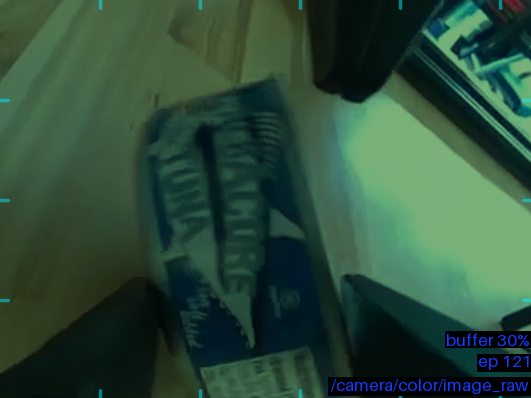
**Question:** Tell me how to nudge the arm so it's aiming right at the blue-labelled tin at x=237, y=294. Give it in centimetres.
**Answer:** Left: 0.6 centimeters and up: 1.1 centimeters

